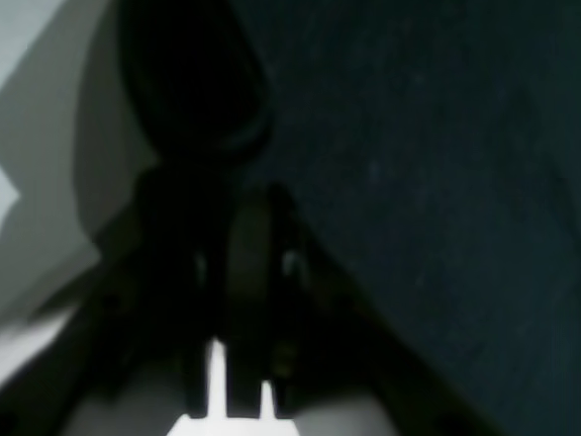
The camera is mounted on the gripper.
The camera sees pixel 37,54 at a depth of 0.09 m.
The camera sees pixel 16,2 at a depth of 0.09 m.
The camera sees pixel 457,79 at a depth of 0.17 m.
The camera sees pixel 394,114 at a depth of 0.16 m.
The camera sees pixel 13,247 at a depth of 0.10 m.
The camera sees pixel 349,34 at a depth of 0.14 m.
